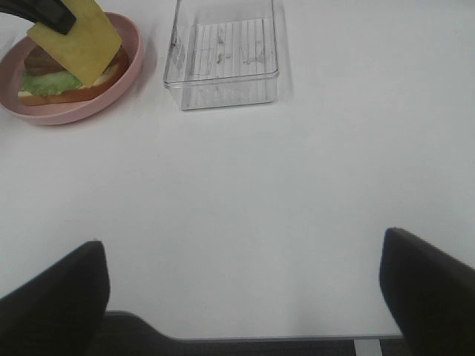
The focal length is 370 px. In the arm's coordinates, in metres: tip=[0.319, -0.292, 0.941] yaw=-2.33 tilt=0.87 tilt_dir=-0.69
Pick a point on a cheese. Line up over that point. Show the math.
Cheese: at (91, 44)
Spot straight below the gripper: (251, 326)
Offset right in the image ≈ -0.181 m
Offset up in the image ≈ 0.310 m
Image right, in the arm's axes = (cos(yaw), sin(yaw)) = (cos(-2.33), sin(-2.33)) = (-0.688, -0.725)
Image up, in the arm's axes = (-sin(yaw), cos(yaw)) = (0.725, -0.688)
Move = offset right × image right + offset up × image up = -0.181 × (-0.688, -0.725) + 0.310 × (0.725, -0.688) = (0.349, -0.082) m
Target = tip + move = (0.319, -0.292) + (0.349, -0.082) = (0.668, -0.374) m
Distance to move = √(0.349² + (-0.082)²) = 0.359 m
Already lined up (within 0.02 m)? 0.359 ≥ 0.02, so no
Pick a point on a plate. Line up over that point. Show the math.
Plate: at (52, 114)
Spot straight below the gripper: (251, 326)
Offset right in the image ≈ -0.227 m
Offset up in the image ≈ 0.234 m
Image right, in the arm's axes = (cos(yaw), sin(yaw)) = (cos(-2.33), sin(-2.33)) = (-0.688, -0.725)
Image up, in the arm's axes = (-sin(yaw), cos(yaw)) = (0.725, -0.688)
Move = offset right × image right + offset up × image up = -0.227 × (-0.688, -0.725) + 0.234 × (0.725, -0.688) = (0.326, 0.004) m
Target = tip + move = (0.319, -0.292) + (0.326, 0.004) = (0.645, -0.288) m
Distance to move = √(0.326² + 0.004²) = 0.326 m
Already lined up (within 0.02 m)? 0.326 ≥ 0.02, so no
